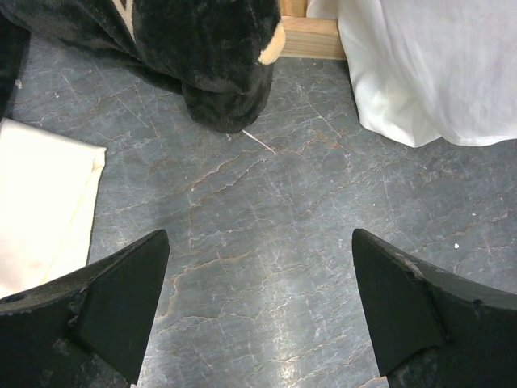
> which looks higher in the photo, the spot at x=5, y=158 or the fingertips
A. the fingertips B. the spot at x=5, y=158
B.
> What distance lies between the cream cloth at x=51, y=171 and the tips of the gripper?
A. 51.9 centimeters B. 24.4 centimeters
B.
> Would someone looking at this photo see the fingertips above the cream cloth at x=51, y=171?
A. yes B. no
B.
